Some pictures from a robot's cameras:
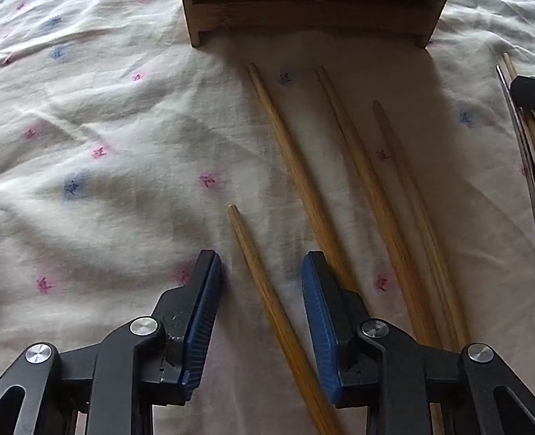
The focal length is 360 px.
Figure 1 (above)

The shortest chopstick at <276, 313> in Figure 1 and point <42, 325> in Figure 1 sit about 0.089 m from each other.
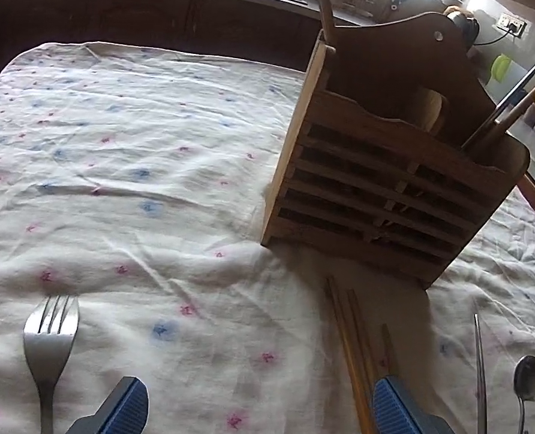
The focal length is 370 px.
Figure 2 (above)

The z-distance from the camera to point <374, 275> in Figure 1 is 0.128 m.
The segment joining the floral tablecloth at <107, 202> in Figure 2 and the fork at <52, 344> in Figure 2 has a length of 0.117 m.
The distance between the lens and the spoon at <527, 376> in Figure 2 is 0.222 m.
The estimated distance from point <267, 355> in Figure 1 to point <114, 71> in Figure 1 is 0.153 m.
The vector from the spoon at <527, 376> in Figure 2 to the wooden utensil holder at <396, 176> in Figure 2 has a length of 0.195 m.
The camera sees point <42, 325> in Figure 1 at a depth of 0.114 m.
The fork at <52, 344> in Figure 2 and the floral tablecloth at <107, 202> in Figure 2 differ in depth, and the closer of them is the fork.
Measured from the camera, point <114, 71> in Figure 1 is 0.163 m away.
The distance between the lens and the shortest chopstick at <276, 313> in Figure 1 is 0.121 m.
